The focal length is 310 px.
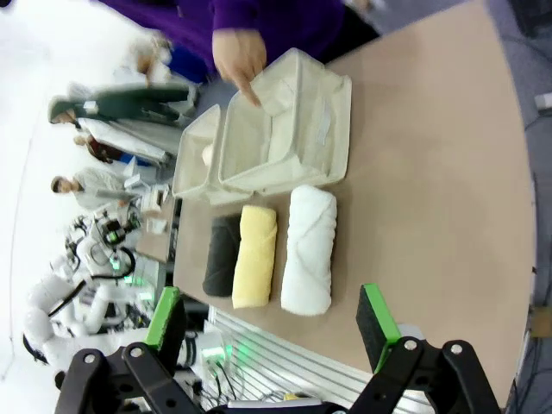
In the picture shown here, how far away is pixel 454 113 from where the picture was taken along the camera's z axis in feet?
1.26

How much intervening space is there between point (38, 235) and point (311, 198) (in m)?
5.11

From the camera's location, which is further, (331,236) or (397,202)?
(331,236)

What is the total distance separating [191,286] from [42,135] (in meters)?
5.38

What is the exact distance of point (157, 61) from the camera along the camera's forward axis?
3320 millimetres

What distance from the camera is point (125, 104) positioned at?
6.215 ft

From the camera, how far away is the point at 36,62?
12.538 ft

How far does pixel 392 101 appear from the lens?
481mm

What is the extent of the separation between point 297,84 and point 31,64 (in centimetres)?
589.9

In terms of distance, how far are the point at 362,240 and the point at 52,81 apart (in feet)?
19.82

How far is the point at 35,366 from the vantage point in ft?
10.07

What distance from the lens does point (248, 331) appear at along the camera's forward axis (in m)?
0.97

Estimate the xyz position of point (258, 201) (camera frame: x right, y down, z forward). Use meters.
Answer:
(-0.045, -0.029, 0.766)

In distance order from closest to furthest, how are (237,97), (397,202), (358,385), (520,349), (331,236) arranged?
(520,349) < (397,202) < (331,236) < (358,385) < (237,97)

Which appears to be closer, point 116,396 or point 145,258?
point 116,396

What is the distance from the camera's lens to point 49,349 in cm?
70.4

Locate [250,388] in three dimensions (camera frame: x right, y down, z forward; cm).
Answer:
(-8.6, 57.1, 90.7)

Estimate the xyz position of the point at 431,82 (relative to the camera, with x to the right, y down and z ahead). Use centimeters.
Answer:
(24.4, -20.6, 42.1)

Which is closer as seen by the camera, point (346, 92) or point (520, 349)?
point (520, 349)

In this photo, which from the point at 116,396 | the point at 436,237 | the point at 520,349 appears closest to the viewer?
the point at 116,396

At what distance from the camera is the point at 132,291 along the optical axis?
199.0cm

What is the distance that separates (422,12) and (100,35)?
14.922 ft

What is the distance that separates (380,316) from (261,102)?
2.263 ft
